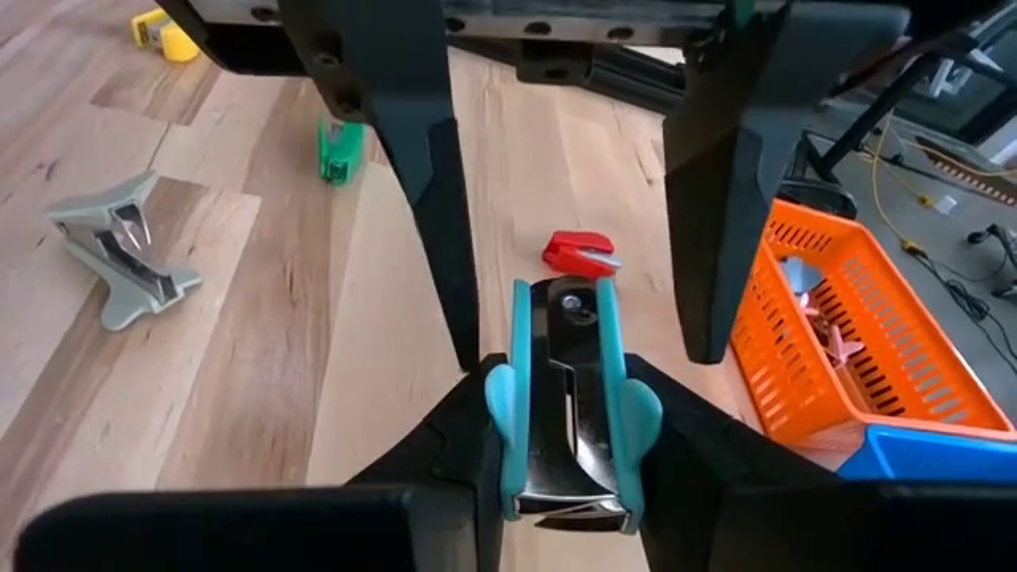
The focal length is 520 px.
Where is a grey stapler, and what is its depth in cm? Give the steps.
Pixel: (100, 223)
Edges: (101, 194), (151, 312)
Size in the image = sqrt((151 - 101)^2 + (312 - 194)^2) = 128 px
Actual size: about 4.5 cm
Depth = focal length * actual size / size in the image = 520 * 4.5 / 128 = 18.3 cm
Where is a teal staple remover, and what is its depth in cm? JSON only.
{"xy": [577, 413], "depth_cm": 8.9}
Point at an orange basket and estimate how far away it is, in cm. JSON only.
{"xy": [906, 383], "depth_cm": 29.5}
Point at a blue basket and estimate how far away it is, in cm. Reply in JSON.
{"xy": [901, 453], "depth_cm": 22.7}
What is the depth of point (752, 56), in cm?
10.7
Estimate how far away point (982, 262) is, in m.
2.888
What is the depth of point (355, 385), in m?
0.207
